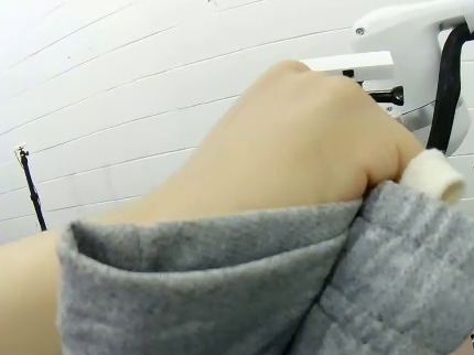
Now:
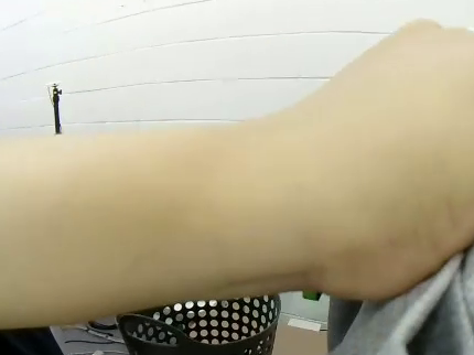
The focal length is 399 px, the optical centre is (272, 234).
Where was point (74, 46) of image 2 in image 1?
[30, 106]
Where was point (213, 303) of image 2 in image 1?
hidden
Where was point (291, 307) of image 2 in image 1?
hidden
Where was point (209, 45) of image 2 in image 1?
[160, 79]
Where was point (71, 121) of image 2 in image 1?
[43, 179]
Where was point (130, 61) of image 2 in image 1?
[87, 109]
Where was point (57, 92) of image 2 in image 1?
[24, 154]
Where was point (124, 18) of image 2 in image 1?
[72, 69]
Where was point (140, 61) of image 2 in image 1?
[96, 107]
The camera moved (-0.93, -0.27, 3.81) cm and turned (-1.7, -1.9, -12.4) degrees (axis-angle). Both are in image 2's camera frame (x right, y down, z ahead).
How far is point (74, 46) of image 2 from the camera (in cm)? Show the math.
In image 1: (30, 106)
Lens distortion: too large to triangulate
Estimated depth ≈ 189.4 cm
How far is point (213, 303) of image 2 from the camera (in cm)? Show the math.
In image 1: hidden, so can't triangulate
Estimated depth ≈ 68.6 cm
